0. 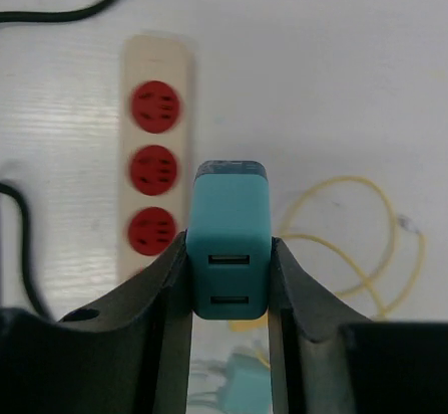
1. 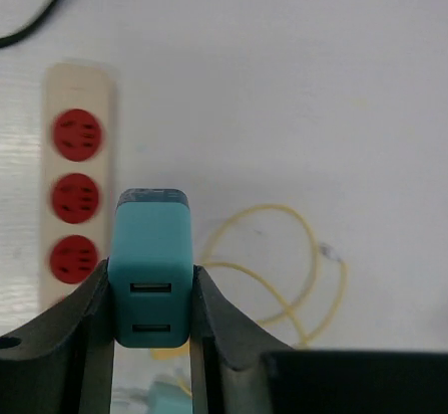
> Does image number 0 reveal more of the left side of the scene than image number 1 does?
Yes
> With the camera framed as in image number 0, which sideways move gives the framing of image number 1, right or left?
Right
